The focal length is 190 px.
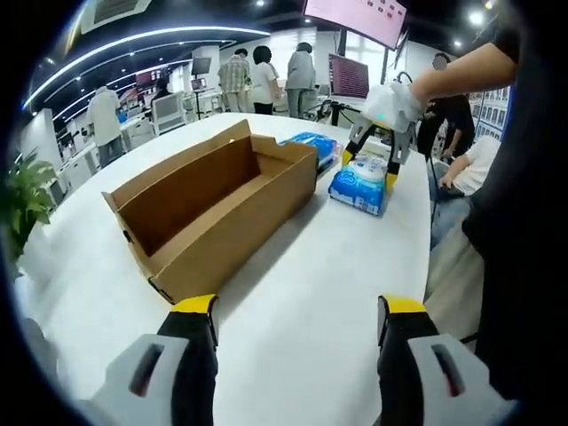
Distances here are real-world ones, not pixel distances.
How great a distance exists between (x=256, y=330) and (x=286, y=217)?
0.557ft

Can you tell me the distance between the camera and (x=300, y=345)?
0.16 meters

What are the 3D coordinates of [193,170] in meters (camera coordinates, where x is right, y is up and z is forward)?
(-0.165, 0.074, 0.268)

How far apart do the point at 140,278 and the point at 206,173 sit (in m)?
0.20

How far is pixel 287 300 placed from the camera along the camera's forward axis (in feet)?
0.65

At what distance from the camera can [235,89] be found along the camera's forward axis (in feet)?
8.87

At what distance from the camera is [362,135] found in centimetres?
29.7

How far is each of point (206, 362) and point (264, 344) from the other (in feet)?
0.38

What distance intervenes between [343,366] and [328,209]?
0.797 feet

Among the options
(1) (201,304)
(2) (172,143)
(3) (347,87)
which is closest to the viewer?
(1) (201,304)

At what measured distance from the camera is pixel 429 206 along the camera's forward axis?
1.128ft

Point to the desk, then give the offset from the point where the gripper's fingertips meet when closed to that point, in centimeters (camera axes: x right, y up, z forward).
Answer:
(303, 303), offset (1.2, -4.8, 7.2)

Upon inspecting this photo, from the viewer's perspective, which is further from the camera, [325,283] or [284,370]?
[325,283]

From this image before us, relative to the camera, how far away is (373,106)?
0.702 feet

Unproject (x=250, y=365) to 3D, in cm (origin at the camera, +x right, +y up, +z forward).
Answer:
(-4.4, -14.8, 13.9)

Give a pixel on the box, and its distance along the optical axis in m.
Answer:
[209,209], 0.307 m

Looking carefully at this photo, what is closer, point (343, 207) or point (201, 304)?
point (201, 304)

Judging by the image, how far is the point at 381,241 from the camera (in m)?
0.27

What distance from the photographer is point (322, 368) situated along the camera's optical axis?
0.457 feet
